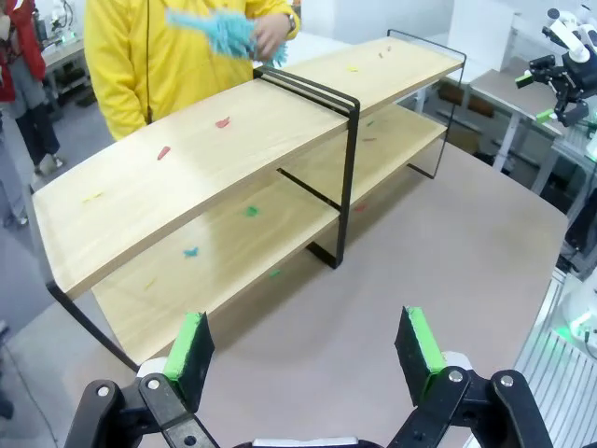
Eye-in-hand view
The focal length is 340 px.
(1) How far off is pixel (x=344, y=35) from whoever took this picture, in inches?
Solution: Looks like 77.2 inches.
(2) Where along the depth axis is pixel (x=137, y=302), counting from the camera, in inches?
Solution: 18.8 inches from the camera.
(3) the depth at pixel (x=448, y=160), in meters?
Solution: 1.097 meters or so.
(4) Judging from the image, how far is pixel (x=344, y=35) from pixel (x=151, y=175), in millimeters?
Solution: Looks like 2062 millimeters.
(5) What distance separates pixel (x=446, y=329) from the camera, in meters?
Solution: Roughly 0.629 meters.
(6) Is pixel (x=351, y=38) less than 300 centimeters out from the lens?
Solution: yes
